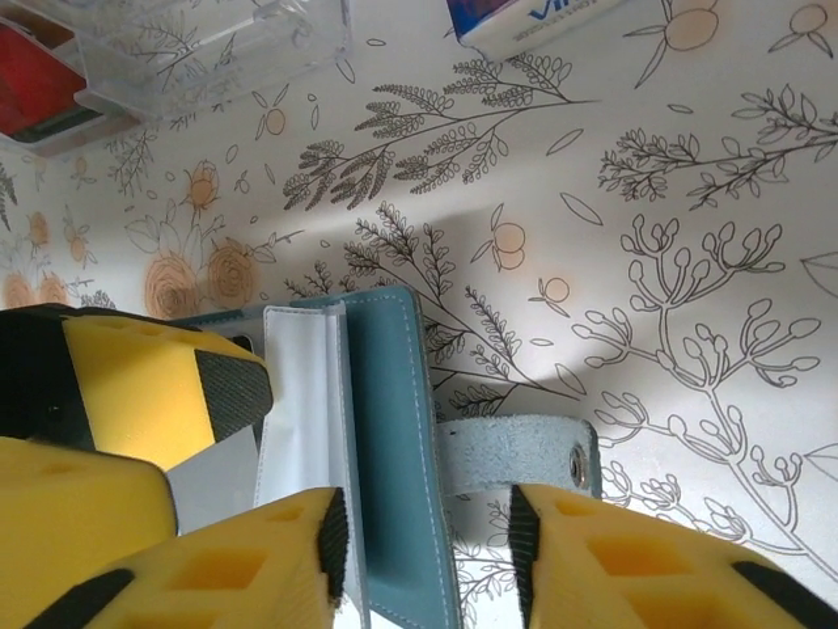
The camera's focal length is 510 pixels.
Q1. Scanning the image left to right, which of the snap strap at 516,460 or the red card at 32,79 would the arm reach last?
A1. the snap strap

Q2. For someone behind the camera facing the same way, is the red card at 32,79 on their right-hand side?
A2. no

